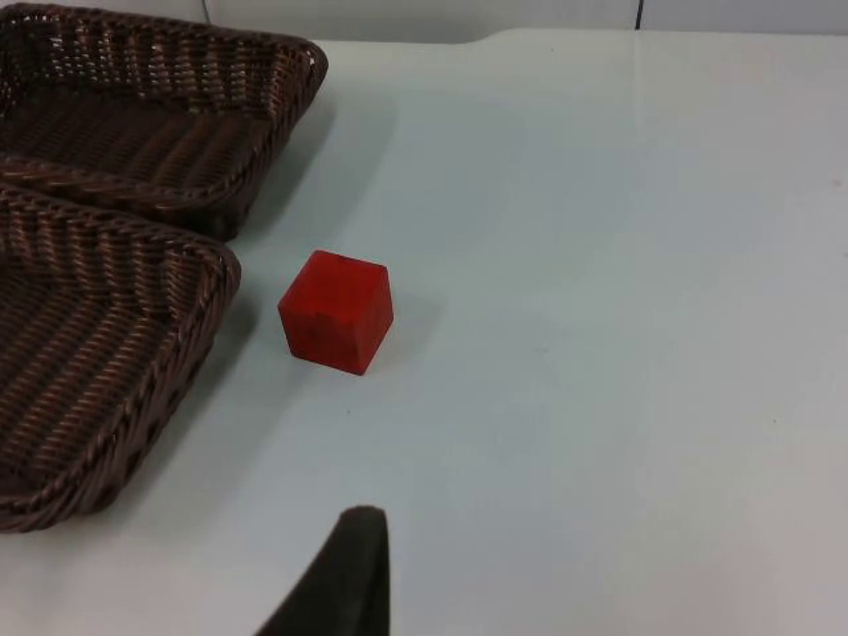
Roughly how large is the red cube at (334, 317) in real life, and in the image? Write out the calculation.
Real span ~ 6.6 cm
Opposite edges: (321, 363), (351, 259)
Span in pixels = sqrt((351 - 321)**2 + (363 - 259)**2) = 108 px
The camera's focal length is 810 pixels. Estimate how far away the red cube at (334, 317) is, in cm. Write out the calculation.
Depth = focal length * real span / span in pixels = 810 * 6.6 / 108 = 49.5 cm
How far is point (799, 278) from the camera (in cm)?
51.9
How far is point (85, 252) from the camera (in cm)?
50.4
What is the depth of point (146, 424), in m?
0.420
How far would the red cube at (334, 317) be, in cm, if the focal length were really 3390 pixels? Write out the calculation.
Depth = focal length * real span / span in pixels = 3390 * 6.6 / 108 = 207.2 cm
